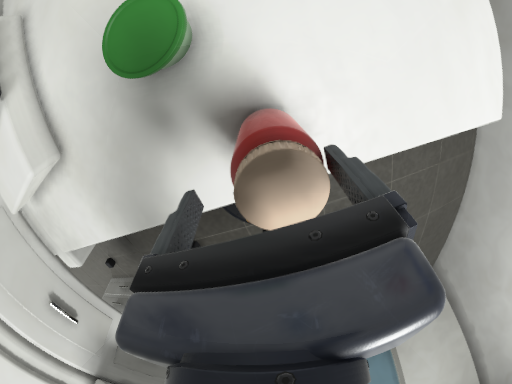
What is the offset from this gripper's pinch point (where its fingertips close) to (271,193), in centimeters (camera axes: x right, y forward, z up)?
(0.7, -3.2, -1.2)

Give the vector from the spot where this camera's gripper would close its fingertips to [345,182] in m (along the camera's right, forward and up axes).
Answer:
(0.051, -0.047, -0.005)

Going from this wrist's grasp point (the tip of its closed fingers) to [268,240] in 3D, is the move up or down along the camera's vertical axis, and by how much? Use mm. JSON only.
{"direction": "down", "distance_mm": 28}

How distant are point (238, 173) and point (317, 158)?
4.9 centimetres

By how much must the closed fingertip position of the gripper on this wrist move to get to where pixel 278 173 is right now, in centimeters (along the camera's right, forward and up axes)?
(1.1, -3.9, 0.0)

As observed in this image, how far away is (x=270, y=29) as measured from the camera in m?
0.162

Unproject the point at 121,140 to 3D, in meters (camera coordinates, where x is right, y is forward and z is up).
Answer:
(-0.195, 0.228, 0.075)

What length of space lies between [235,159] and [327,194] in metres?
0.070

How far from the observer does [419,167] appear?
46.62 inches

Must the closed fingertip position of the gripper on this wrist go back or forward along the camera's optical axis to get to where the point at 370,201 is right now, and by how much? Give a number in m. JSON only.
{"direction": "back", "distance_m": 0.094}

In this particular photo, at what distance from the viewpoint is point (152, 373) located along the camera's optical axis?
22.11 inches

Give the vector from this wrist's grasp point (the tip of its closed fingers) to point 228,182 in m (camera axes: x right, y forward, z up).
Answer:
(-0.041, 0.113, 0.002)

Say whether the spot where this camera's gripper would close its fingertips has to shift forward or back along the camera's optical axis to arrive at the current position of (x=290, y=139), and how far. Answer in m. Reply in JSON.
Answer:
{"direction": "back", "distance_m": 0.029}

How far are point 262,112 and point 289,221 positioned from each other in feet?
0.387

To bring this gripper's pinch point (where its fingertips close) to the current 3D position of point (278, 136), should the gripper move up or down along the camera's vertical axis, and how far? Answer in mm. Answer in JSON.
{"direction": "up", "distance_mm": 27}

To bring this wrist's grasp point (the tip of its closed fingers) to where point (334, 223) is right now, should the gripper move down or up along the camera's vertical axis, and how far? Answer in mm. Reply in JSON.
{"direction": "down", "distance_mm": 22}

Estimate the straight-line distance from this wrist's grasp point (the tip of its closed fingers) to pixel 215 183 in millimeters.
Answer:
128

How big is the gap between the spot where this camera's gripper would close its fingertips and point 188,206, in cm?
6.0

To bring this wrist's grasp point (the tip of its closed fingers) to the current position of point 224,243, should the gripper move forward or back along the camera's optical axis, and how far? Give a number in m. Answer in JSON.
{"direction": "back", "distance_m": 0.084}

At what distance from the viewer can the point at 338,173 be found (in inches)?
4.68
